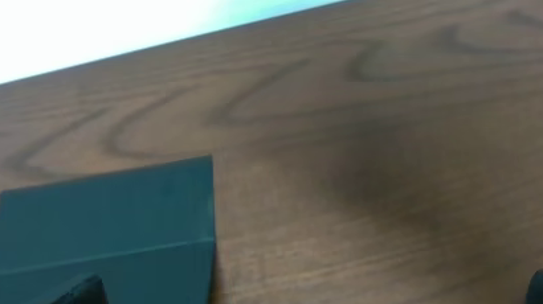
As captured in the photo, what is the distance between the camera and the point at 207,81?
432mm

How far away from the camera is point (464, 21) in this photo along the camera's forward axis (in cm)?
40.8

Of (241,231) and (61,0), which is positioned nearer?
(241,231)

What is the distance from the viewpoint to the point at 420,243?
0.325 meters

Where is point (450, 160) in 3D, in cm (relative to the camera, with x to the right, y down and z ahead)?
(15.1, 0.7, 34.9)

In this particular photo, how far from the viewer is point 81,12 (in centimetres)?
44.9

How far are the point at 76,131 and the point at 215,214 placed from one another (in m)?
0.173

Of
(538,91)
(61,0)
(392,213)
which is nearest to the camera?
(392,213)

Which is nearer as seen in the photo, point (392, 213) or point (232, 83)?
point (392, 213)

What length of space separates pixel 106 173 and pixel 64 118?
0.086m

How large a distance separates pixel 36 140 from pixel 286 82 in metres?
0.250

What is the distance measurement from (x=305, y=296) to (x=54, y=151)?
0.276 metres

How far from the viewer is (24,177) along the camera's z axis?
42.0 cm

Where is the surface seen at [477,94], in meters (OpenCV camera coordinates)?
(0.186, -0.052, 0.371)

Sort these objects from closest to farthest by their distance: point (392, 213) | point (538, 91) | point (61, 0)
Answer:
1. point (392, 213)
2. point (538, 91)
3. point (61, 0)

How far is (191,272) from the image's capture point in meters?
0.337

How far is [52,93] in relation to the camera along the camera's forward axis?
461 millimetres

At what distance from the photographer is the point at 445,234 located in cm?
32.4

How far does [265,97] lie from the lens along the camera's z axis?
0.411 m

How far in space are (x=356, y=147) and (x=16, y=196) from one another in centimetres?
31.2

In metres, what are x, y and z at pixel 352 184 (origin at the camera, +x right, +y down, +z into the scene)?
(0.069, 0.027, 0.356)

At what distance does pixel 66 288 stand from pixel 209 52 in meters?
0.383

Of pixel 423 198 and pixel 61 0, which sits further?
pixel 61 0
